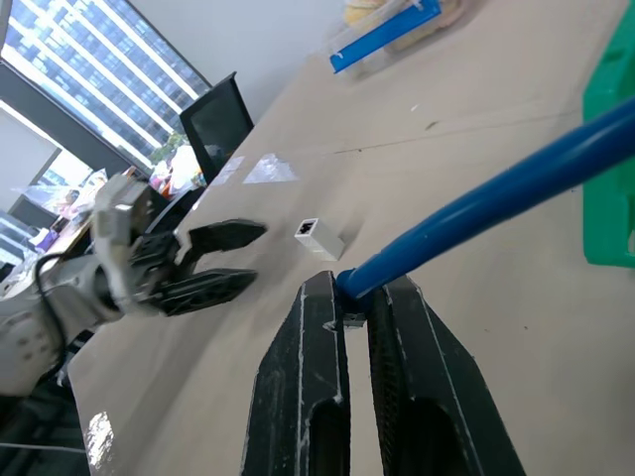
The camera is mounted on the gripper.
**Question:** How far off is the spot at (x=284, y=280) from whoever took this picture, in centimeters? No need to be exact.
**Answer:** approx. 34 cm

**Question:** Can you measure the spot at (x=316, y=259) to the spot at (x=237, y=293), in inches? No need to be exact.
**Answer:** approx. 3 in

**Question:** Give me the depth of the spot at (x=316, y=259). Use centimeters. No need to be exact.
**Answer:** approx. 32 cm

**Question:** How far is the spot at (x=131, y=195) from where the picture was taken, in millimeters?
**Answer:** approx. 299 mm

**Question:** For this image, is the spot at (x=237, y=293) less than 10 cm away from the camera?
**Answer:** no

